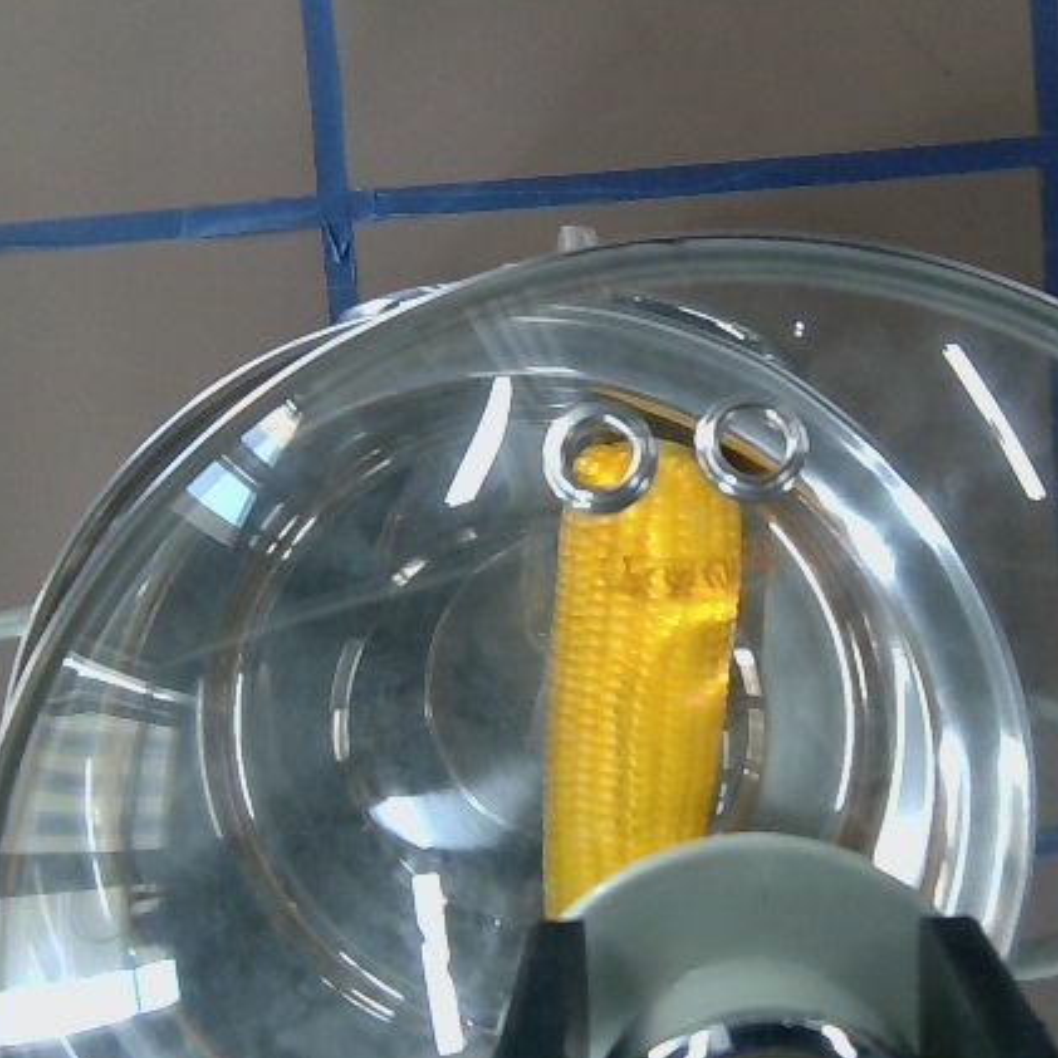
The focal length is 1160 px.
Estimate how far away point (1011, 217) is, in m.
0.393
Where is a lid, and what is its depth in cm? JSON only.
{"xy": [604, 554], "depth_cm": 28.6}
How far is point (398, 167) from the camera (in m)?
0.387
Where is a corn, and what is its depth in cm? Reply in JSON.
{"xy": [649, 571], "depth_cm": 28.3}
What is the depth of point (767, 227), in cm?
39.1
